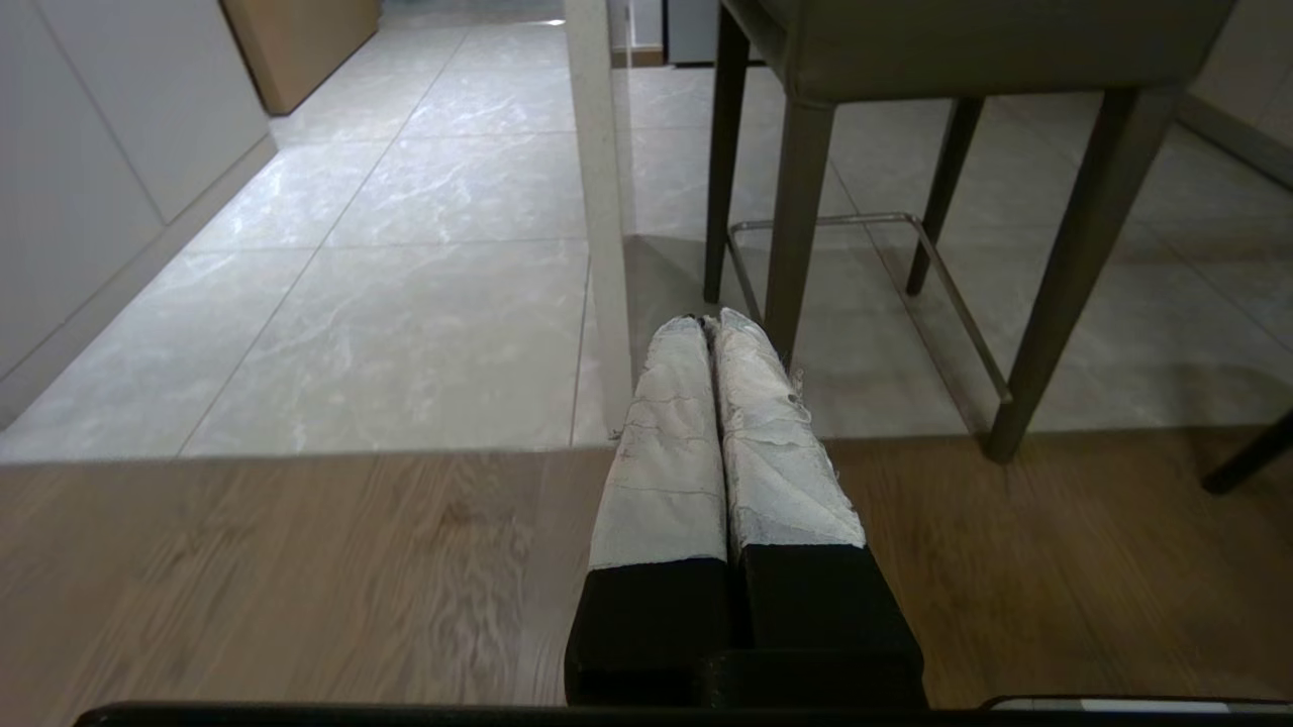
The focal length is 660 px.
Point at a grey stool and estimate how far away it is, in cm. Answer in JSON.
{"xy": [851, 52], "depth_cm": 57.4}
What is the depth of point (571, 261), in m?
1.425
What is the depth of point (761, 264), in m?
1.400
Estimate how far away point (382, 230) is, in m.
1.536
